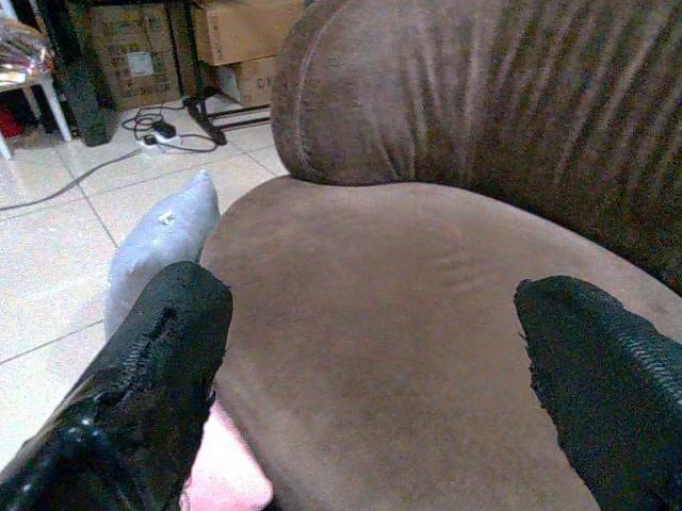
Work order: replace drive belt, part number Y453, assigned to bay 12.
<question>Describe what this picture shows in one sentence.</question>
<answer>Two black gripper fingers reach toward a brown upholstered seat, with a pale tiled floor, cables and cardboard boxes in the background.</answer>
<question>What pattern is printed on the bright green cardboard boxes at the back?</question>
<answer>The boxes are brown, not green.</answer>
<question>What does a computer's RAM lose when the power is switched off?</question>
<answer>It loses the data it was temporarily holding, because ordinary RAM is volatile memory.</answer>
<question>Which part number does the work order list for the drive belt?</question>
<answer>The work order lists part number Y453.</answer>
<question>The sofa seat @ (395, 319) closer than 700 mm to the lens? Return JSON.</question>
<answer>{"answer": true}</answer>
